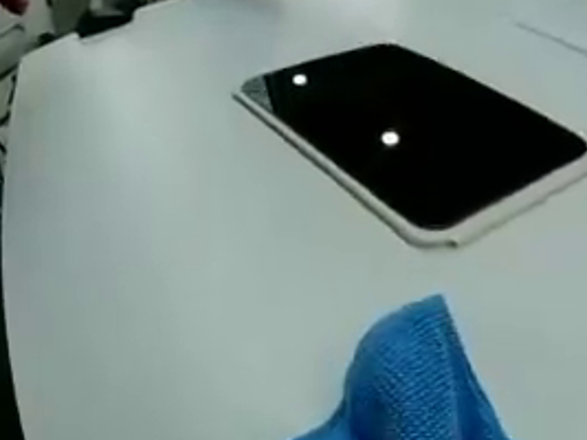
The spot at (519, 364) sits 16 cm from the camera.
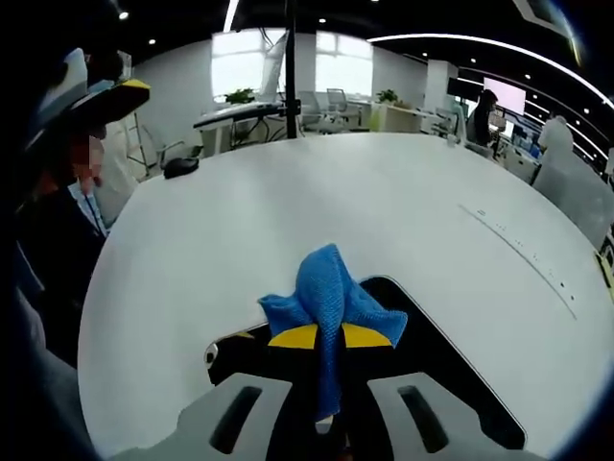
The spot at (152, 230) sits 22 cm from the camera.
